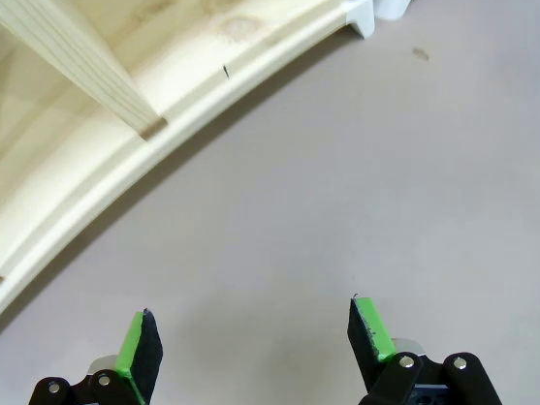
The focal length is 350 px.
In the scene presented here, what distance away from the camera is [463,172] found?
10.06 inches

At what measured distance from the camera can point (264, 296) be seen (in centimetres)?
25.8

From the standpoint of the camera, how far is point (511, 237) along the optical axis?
241 mm

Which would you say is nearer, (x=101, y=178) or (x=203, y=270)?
(x=101, y=178)

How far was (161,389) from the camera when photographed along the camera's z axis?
0.254m

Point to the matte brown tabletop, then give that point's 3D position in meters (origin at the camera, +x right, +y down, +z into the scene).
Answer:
[350,185], at (0.062, -0.013, 0.265)

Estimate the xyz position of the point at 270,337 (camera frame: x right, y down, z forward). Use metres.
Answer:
(0.001, 0.102, 0.252)

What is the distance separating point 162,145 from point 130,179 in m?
0.034

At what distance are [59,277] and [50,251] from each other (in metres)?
0.066

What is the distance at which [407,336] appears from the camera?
240mm

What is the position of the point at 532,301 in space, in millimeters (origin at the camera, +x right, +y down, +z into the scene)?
(222, 83, 229)

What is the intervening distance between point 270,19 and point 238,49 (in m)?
0.032

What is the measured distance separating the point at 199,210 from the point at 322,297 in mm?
117

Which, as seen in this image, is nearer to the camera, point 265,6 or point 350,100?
point 265,6

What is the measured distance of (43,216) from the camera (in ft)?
0.721

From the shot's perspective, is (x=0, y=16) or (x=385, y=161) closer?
(x=0, y=16)

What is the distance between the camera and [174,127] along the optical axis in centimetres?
23.3

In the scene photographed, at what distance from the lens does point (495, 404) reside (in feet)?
0.230
